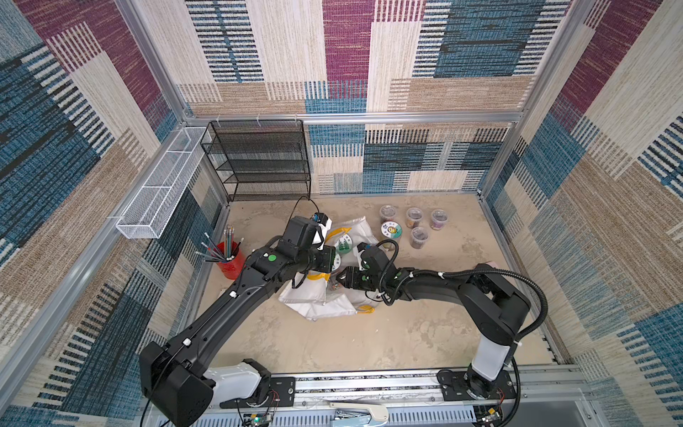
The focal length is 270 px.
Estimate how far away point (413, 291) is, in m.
0.647
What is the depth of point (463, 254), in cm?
103.5
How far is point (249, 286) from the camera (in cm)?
48.4
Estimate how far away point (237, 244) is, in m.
0.915
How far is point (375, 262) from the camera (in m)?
0.724
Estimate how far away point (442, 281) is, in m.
0.574
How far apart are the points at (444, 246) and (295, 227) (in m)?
0.700
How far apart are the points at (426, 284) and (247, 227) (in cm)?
80.7
